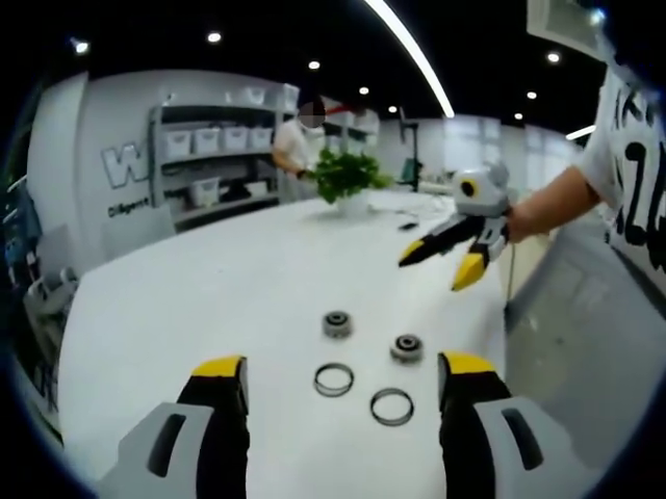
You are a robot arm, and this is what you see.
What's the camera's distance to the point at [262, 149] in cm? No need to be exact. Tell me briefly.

Approximately 213 centimetres.

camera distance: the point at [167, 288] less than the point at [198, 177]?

yes

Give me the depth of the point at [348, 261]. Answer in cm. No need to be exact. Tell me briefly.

Close to 53 centimetres.

